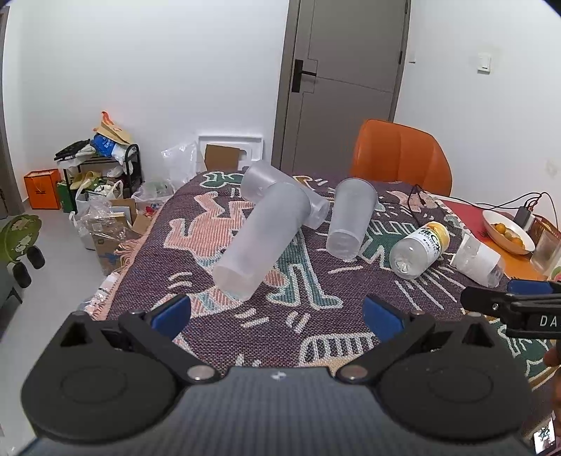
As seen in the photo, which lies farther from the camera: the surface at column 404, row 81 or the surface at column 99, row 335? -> surface at column 404, row 81
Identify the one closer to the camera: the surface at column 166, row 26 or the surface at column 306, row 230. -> surface at column 306, row 230
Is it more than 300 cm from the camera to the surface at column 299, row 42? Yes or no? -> No.
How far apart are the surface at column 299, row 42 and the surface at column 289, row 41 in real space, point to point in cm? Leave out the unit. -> 6
